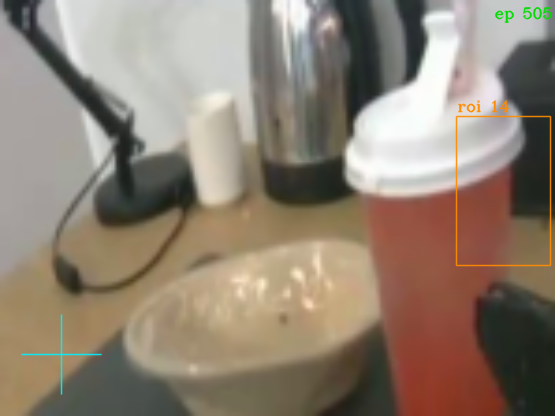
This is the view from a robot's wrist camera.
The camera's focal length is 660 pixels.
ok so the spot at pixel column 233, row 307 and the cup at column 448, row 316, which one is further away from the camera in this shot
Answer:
The spot at pixel column 233, row 307 sits farther back.
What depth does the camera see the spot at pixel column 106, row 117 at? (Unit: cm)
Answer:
It's about 91.7 cm away.
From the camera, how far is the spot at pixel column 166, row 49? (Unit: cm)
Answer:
That's 110.3 cm.
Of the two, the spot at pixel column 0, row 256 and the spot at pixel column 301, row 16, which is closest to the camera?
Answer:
Should be the spot at pixel column 301, row 16.
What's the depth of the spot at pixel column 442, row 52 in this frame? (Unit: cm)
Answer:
Roughly 39.3 cm from the viewpoint.
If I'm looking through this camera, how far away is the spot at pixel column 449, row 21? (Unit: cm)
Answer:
It's roughly 39.3 cm from the lens.
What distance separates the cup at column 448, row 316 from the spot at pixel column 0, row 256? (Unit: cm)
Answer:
About 104.4 cm, straight-line.
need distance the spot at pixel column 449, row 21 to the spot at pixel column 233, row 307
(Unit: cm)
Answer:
About 26.7 cm, straight-line.
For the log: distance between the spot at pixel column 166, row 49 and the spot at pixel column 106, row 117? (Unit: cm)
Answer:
Approximately 21.8 cm.
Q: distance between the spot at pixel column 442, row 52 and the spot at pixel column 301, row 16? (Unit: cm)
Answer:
Around 40.4 cm, point to point.
